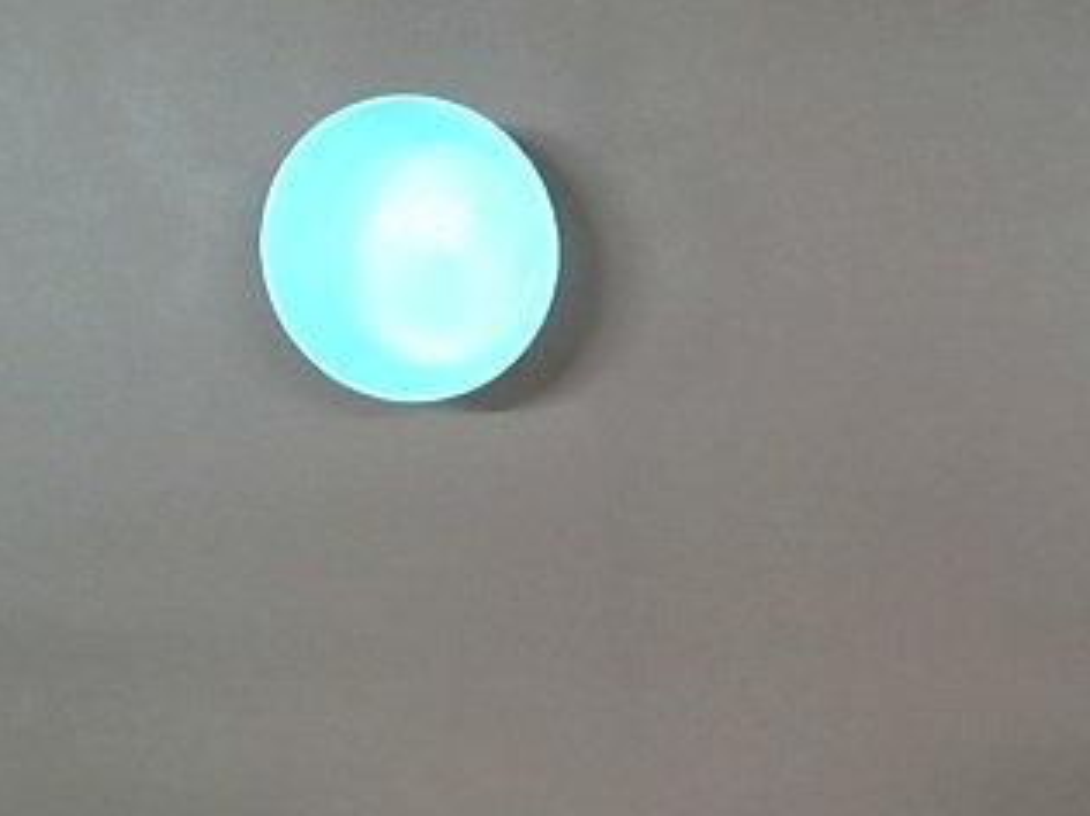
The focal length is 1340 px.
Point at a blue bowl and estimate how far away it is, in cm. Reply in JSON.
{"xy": [413, 247], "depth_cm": 56.4}
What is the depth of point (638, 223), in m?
0.568
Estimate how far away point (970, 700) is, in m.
0.597
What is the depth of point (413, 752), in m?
0.613
